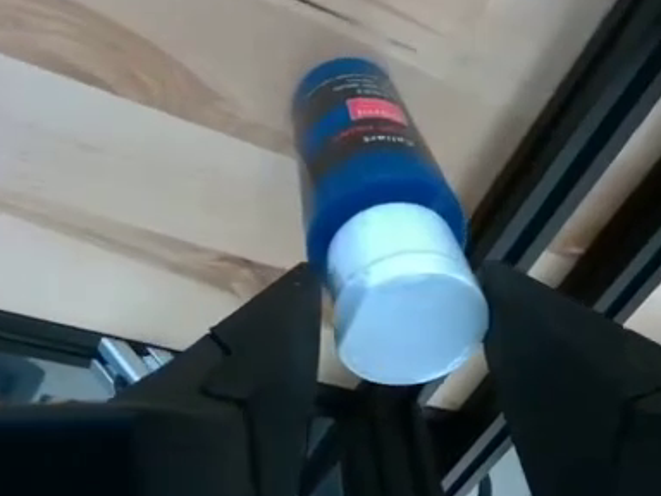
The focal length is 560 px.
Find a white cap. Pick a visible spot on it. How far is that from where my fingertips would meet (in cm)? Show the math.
Where the fingertips would meet: pixel (413, 288), depth ≈ 10.9 cm
White cap: pixel (405, 290), depth ≈ 9.5 cm
Ahead = object depth − fingertip depth = 9.5 − 10.9 = -1.4 cm
Right of the fingertips ≈ -0.3 cm
Down from the fingertips ≈ -0.2 cm
Straight-line distance = √(ahead² + right² + down²) = √((-1.4)² + (-0.3)² + (-0.2)²) = 1.4 cm
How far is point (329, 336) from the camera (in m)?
0.23
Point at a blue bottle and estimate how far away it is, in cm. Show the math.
Position in the image: (383, 207)
Edge pixels: (307, 244), (455, 196)
Size in the image = √((455 − 307)² + (244 − 196)²) = 156 px
Real size ≈ 3.2 cm
Depth = focal length × real size / size in the image = 560 × 3.2 / 156 = 11.5 cm
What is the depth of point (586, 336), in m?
0.07
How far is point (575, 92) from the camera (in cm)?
18.5
